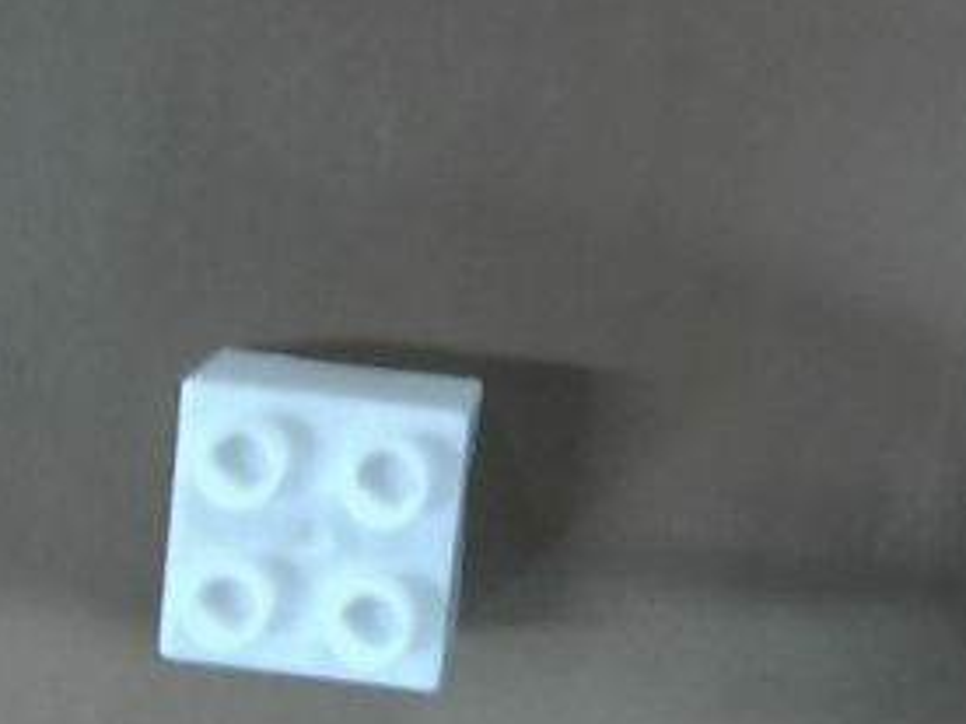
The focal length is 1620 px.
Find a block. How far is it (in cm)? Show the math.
Pixel: (316, 470)
Endpoints: (172, 501), (460, 535)
Size in pixels = √((460 − 172)² + (535 − 501)²) = 290 px
Real size ≈ 3.2 cm
Distance = focal length × real size ÷ size in pixels = 1620 × 3.2 ÷ 290 = 17.9 cm
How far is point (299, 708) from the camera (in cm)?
20.3
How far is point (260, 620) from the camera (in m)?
0.18
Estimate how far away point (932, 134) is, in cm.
19.2
